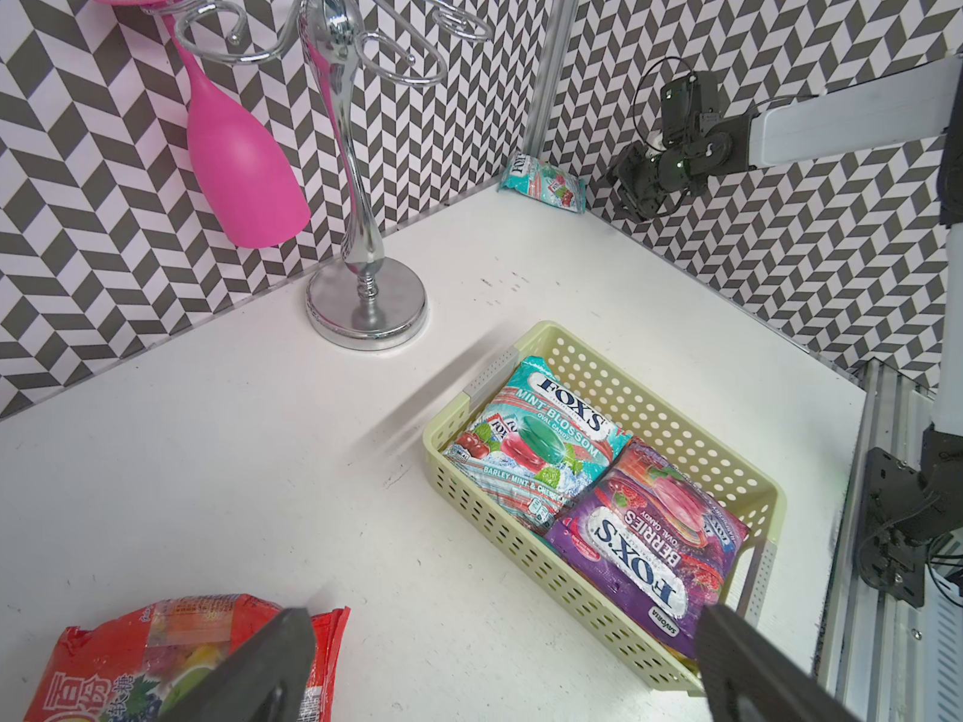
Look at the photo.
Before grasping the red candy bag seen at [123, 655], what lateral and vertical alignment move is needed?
left 8.8 in, down 6.5 in

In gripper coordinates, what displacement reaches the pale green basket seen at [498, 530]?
right 0.6 in, down 7.1 in, forward 8.0 in

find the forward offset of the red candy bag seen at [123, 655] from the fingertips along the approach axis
3.6 in

